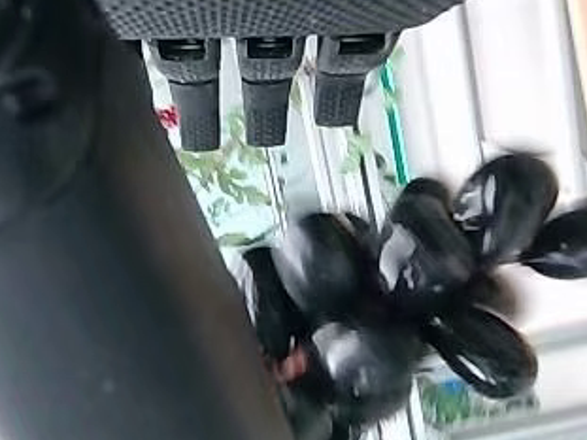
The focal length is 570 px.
At what distance from the camera does point column 10, row 123 appear in inches? 2.2 inches
Estimate, in the real 3D scene, the distance from point column 82, row 87 to point column 95, row 40. Report lengths in inches. 0.2 inches
Tell me the distance from the viewpoint to point column 114, row 99. Report lengths in inches. 2.6 inches
I'd like the distance from the camera to point column 74, row 236. Report lengths in inches. 2.6 inches
Report the point-to-point distance between point column 74, row 236 and point column 10, row 123. Report lengths in inches. 0.6 inches
